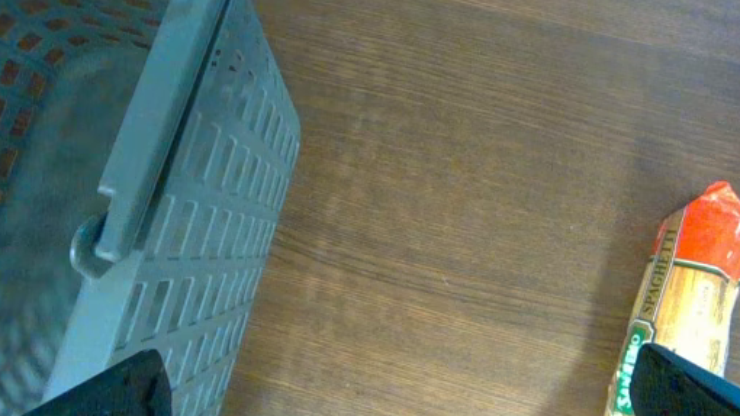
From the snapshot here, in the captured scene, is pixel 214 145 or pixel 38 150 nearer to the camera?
pixel 214 145

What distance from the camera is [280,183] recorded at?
39.4 cm

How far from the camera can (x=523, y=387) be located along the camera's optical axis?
0.387 m

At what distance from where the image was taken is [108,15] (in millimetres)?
394

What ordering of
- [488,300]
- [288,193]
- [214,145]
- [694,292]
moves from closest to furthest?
[214,145]
[694,292]
[488,300]
[288,193]

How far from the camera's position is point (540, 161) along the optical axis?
1.345 ft

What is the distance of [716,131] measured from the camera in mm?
395

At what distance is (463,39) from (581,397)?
0.332 m

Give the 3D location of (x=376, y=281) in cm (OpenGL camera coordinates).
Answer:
(0.6, -6.4, -41.3)

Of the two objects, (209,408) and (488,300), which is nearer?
(209,408)

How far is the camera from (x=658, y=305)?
0.344m

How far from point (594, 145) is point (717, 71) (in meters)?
0.134

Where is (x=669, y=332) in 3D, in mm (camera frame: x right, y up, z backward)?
(223, -93, -333)

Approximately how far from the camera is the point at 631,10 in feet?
1.370

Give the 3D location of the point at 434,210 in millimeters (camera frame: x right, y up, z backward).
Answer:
(58, -3, -415)

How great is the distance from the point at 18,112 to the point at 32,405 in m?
0.245

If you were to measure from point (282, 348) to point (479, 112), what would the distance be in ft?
0.895

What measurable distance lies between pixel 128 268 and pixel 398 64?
0.330 metres

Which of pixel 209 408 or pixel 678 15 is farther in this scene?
pixel 678 15

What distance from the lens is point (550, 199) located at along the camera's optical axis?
404 mm

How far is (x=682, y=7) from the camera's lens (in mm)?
412

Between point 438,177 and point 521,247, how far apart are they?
0.311ft

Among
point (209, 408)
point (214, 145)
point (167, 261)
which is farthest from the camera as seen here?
point (209, 408)
